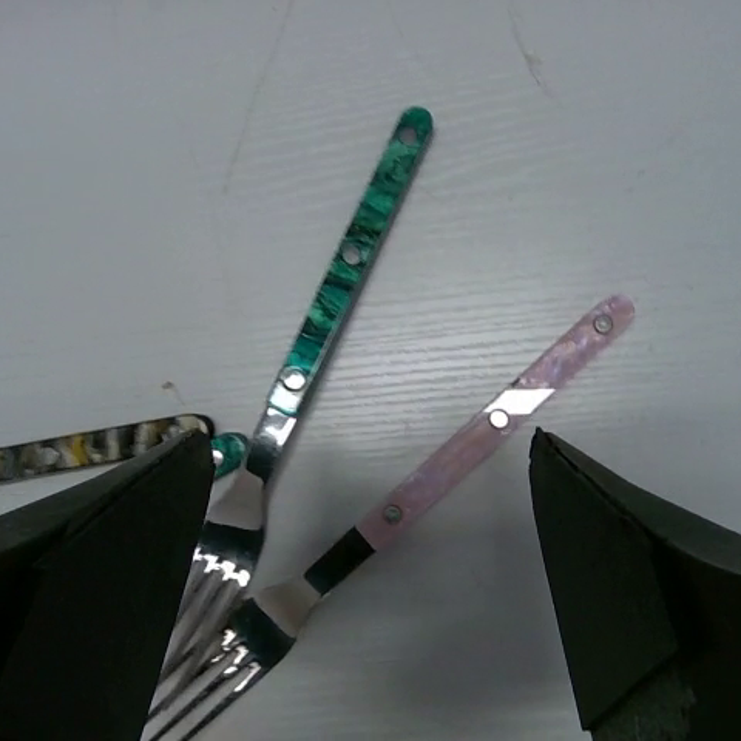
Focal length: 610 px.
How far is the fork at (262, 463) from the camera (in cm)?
20.8
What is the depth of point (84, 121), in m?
0.23
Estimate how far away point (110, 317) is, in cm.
21.9
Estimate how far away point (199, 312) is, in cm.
21.5
